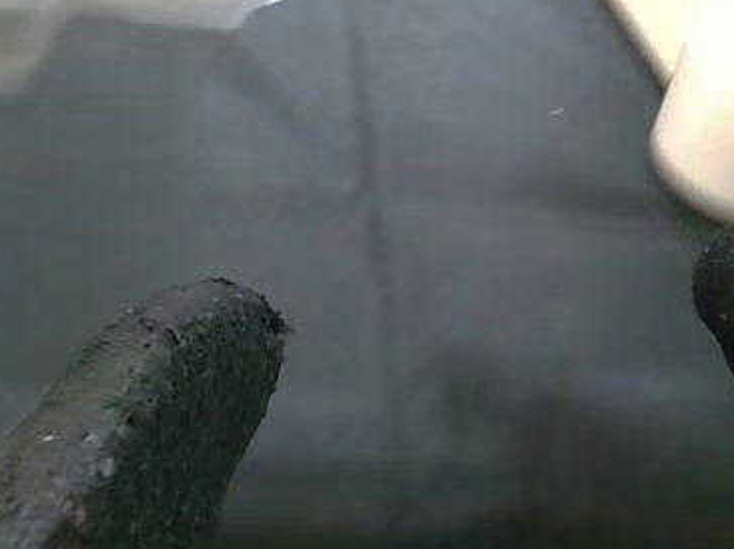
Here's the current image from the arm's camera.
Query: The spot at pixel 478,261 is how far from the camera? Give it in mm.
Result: Somewhere near 180 mm.
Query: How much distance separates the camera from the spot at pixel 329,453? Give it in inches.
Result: 5.6 in.
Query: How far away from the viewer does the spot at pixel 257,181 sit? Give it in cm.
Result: The spot at pixel 257,181 sits about 19.1 cm away.
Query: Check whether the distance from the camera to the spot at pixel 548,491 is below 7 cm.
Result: no
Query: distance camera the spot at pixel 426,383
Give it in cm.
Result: Maybe 15.4 cm.
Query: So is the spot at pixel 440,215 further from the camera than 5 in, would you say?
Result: yes
